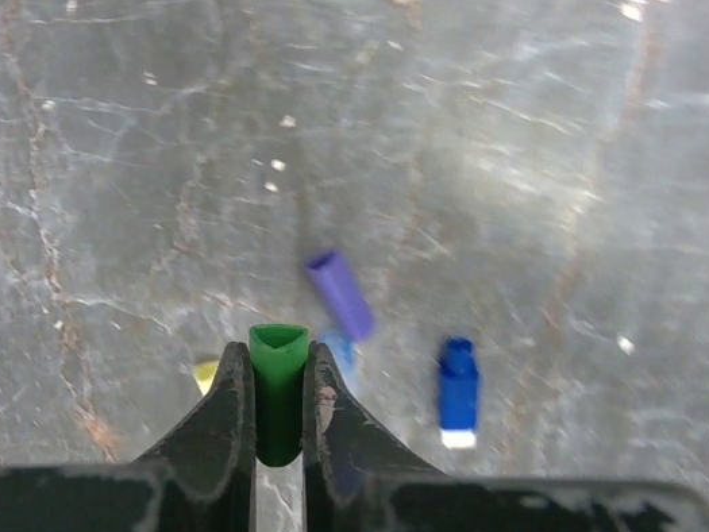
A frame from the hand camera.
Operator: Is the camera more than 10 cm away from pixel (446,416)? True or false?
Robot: True.
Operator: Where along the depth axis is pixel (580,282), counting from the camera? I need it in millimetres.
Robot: Its depth is about 198 mm.
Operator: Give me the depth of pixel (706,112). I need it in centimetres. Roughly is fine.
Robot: Approximately 18 cm.
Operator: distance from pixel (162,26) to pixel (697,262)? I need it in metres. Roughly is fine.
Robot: I'd say 0.18 m.
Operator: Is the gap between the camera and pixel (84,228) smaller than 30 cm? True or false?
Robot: True.
